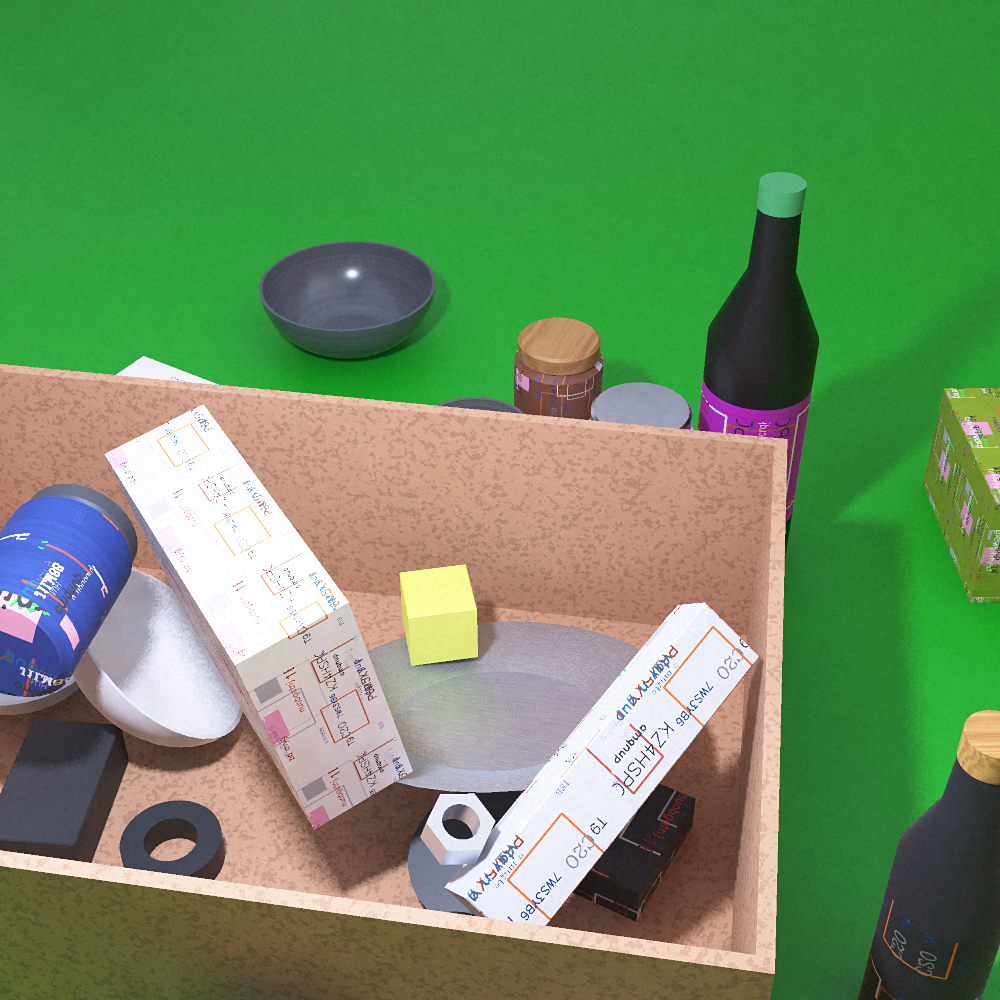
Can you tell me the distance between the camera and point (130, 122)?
5.687 ft

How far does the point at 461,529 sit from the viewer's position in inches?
41.13

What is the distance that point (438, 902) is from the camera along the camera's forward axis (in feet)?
2.856

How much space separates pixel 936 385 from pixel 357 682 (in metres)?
0.727

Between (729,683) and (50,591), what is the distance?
1.229 ft

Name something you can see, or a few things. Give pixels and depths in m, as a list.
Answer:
- box (264, 614): 0.749 m

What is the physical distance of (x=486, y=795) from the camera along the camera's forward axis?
35.58 inches

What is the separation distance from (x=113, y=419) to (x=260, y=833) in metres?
0.307

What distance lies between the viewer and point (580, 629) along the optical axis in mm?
1024

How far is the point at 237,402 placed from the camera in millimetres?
1007

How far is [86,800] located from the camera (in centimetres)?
90.0

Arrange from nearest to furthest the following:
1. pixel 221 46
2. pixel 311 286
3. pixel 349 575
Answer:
pixel 349 575, pixel 311 286, pixel 221 46

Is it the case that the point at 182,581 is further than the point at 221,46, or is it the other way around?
the point at 221,46

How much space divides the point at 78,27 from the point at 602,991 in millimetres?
1641

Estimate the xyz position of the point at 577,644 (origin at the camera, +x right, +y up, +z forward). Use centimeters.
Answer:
(5.2, -9.7, 101.1)

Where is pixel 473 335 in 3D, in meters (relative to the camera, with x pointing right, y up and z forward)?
(-0.024, 0.151, 1.377)

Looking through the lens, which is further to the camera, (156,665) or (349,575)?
(349,575)

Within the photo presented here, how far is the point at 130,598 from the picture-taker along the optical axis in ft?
3.317
